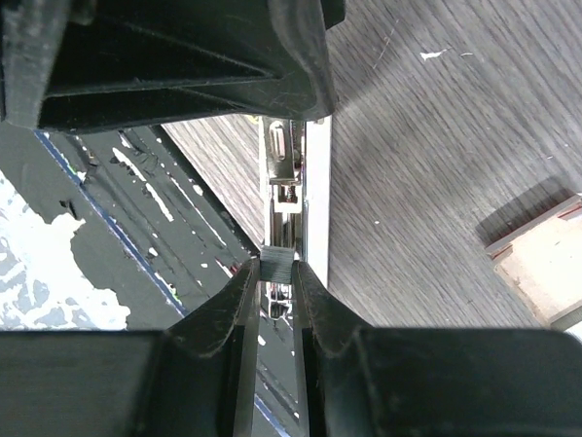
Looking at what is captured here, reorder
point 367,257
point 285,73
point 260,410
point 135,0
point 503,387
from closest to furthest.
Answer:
point 503,387
point 135,0
point 285,73
point 367,257
point 260,410

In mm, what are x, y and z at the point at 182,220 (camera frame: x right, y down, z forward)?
(-58, 1, 205)

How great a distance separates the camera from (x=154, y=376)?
3.4 centimetres

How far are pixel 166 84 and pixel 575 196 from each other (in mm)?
146

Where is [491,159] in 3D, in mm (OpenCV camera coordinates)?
(80, -24, 154)

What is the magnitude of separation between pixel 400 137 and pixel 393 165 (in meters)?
0.012

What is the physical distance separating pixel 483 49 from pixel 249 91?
9.9 cm

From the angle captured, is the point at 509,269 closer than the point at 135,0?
No

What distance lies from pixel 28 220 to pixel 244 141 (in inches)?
6.15

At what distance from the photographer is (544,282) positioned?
0.530 feet

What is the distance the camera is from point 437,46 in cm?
14.8

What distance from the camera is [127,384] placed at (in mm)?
31

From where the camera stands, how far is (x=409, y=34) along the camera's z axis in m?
0.149

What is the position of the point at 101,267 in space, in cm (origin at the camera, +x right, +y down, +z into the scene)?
(-11.5, 3.0, 22.8)

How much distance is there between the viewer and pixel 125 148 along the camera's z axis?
20.1 centimetres

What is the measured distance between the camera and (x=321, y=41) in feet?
0.248

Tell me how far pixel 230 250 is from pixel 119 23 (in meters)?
0.146

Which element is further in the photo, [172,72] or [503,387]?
[172,72]

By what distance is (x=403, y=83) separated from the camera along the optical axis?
0.155 metres

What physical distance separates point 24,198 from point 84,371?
24.7 centimetres

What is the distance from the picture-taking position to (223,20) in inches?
2.60

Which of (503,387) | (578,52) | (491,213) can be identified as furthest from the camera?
(491,213)

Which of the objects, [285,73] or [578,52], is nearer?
[285,73]
